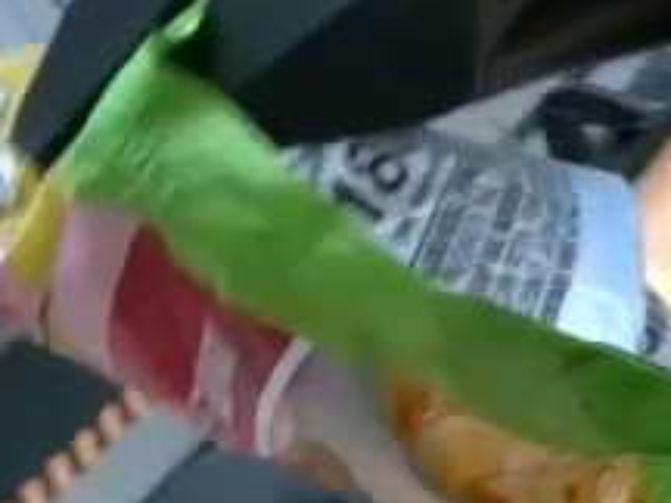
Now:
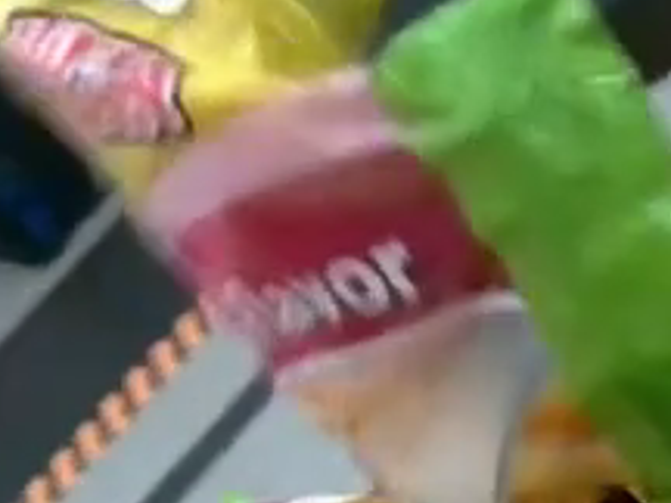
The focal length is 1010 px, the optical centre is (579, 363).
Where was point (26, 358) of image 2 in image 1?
out of view
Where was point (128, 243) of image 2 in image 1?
out of view
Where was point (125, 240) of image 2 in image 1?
out of view
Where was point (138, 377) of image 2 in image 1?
out of view
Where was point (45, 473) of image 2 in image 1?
out of view
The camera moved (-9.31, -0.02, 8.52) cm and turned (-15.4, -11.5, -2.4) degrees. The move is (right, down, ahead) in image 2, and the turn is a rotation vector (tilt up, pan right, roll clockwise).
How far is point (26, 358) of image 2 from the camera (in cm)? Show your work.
In image 1: out of view, so can't triangulate
Estimated depth ≈ 195.4 cm
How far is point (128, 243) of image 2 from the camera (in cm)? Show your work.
In image 1: out of view, so can't triangulate
Estimated depth ≈ 201.4 cm
